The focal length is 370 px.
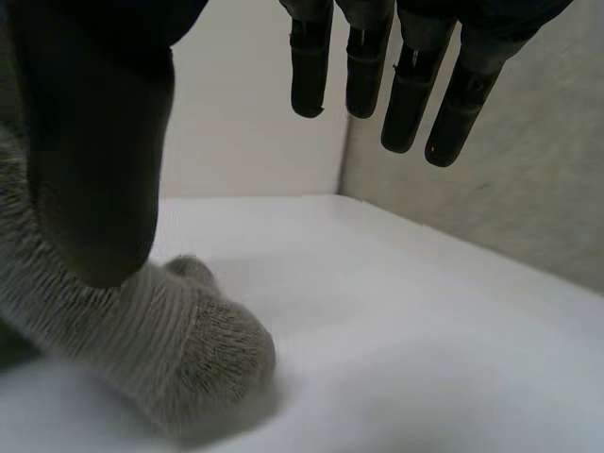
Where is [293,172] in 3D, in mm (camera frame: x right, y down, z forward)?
(-11, -115, 837)

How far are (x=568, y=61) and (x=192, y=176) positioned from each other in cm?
62.8

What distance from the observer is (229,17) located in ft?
2.17

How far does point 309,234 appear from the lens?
588mm

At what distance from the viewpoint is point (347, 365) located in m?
0.30

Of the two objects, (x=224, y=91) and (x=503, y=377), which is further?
(x=224, y=91)

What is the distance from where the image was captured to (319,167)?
0.87 meters

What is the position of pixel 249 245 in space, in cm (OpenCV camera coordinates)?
(-6.7, 3.1, 51.3)

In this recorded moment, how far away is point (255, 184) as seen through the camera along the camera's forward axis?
79.5 cm

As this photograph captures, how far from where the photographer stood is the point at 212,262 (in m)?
0.45

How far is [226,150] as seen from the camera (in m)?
0.74

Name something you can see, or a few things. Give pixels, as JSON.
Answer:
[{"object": "towel", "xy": [170, 348]}]

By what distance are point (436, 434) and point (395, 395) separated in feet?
0.12

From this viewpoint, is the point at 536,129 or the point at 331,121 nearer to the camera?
the point at 536,129

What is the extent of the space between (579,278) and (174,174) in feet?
2.22

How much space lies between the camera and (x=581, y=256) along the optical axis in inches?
20.00

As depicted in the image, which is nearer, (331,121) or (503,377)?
(503,377)

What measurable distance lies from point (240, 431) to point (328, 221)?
47.2cm
